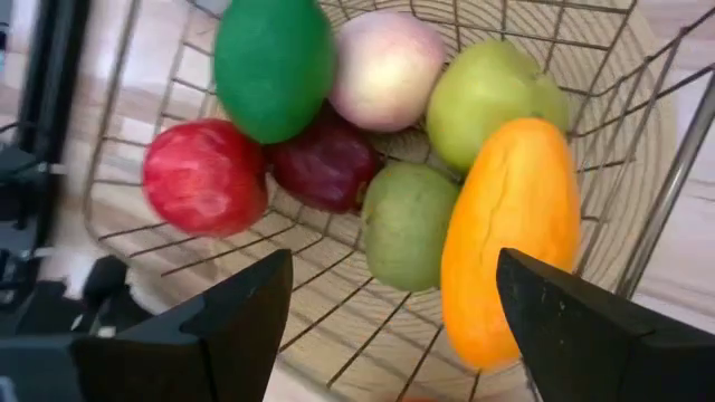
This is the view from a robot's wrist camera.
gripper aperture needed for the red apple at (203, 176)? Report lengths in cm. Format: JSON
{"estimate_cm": 7.1}

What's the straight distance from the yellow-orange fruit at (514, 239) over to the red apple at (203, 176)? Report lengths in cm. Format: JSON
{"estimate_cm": 16.8}

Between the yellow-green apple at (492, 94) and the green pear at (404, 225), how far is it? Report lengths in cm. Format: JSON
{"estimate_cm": 8.0}

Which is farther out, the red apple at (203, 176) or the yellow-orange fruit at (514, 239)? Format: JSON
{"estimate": "red apple"}

